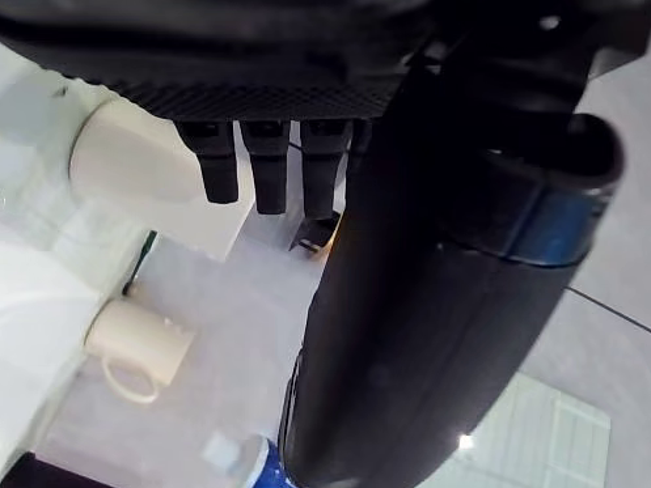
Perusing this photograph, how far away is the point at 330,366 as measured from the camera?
61 millimetres

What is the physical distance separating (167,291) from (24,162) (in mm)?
416

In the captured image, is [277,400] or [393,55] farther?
[277,400]

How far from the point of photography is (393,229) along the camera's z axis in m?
0.049

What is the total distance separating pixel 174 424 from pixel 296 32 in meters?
0.608

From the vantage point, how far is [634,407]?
31.39 inches

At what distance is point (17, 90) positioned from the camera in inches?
6.87

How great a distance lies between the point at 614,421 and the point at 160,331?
86.2 cm

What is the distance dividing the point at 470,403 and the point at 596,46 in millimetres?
48

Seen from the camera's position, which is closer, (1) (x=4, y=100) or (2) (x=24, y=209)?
(1) (x=4, y=100)

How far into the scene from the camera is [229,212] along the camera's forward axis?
26.1 centimetres

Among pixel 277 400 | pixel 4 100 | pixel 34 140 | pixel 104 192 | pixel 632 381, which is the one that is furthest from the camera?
pixel 632 381

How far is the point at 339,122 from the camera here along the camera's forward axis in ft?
0.413

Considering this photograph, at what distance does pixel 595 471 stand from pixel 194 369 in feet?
2.552

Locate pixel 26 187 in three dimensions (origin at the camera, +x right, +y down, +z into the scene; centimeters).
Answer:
(-15.8, -3.0, 21.2)

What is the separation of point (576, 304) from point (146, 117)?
2.872 feet

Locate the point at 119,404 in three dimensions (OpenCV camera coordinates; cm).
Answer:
(-27.6, 21.7, 53.6)

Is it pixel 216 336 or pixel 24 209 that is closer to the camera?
pixel 24 209

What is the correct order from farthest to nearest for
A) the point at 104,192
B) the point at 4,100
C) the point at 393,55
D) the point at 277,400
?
the point at 277,400, the point at 104,192, the point at 4,100, the point at 393,55

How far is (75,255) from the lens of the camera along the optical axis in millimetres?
321

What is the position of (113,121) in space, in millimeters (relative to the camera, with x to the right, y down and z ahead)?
(-134, -77, 252)

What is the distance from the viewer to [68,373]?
0.483m

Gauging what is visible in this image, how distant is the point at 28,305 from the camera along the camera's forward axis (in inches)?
11.15
